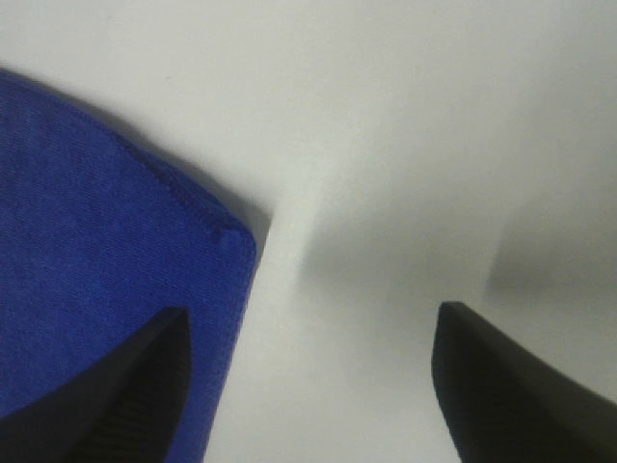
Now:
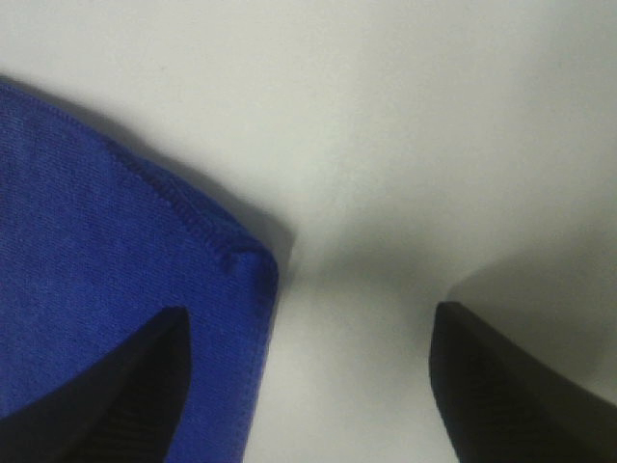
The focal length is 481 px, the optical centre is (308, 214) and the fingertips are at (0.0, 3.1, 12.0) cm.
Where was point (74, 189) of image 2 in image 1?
[79, 175]
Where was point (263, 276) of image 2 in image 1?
[245, 251]
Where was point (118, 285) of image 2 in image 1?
[112, 260]
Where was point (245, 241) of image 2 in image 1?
[231, 220]
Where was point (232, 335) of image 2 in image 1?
[213, 303]
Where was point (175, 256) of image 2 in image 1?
[167, 235]
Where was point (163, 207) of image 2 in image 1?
[162, 192]
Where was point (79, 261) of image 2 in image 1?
[78, 239]
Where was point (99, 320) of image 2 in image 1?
[92, 292]
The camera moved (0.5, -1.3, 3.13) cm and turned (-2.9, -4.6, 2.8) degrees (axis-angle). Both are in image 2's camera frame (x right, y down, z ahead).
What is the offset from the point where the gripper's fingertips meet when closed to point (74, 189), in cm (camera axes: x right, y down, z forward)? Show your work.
Same point in image 1: (79, 175)
Lens distortion: small
Without the rotation = (79, 175) rotated by (2.9, 4.6, -2.8) degrees = (122, 162)
Shift in x = 122 − 74 = 48 px
Pixels from centre = 122 − 308 = -186 px
Depth = (focal length × move right − pixels from centre × move ahead) ÷ shift = (481 × 0.5 − (-186) × 3.13) ÷ 48 = (240.5 − (-582.18)) ÷ 48 = 822.68 ÷ 48 = 17.1 cm
Right of the camera = (x − centre x) × depth ÷ focal length = (74 − 308) × 17.1 ÷ 481 = -8.3 cm
Down from the camera = (y − centre y) × depth ÷ focal length = (189 − 214) × 17.1 ÷ 481 = -0.9 cm
Offset = (right, down, depth) − fingertips = (-8.3, -0.9, 17.1) − (0.0, 3.1, 12.0) = (-8.3, -4.0, 5.1) cm
If I closed now, would that point be between the fingertips? no
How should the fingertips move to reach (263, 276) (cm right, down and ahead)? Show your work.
Same point in image 1: (245, 251)
Lens distortion: small
Without the rotation = (245, 251) rotated by (2.9, 4.6, -2.8) degrees = (285, 228)
Shift in y = 228 − 276 = -48 px
Pixels from centre = 228 − 214 = 14 px
Depth = (focal length × move down − pixels from centre × move ahead) ÷ shift = (481 × (-1.3) − 14 × 3.13) ÷ (-48) = (-625.3 − 43.82) ÷ (-48) = -669.12 ÷ (-48) = 13.9 cm
Right of the camera = (x − centre x) × depth ÷ focal length = (263 − 308) × 13.9 ÷ 481 = -1.3 cm
Down from the camera = (y − centre y) × depth ÷ focal length = (276 − 214) × 13.9 ÷ 481 = 1.8 cm
Offset = (right, down, depth) − fingertips = (-1.3, 1.8, 13.9) − (0.0, 3.1, 12.0) = (-1.3, -1.3, 1.9) cm
If I closed now, would that point be between the fingertips? no
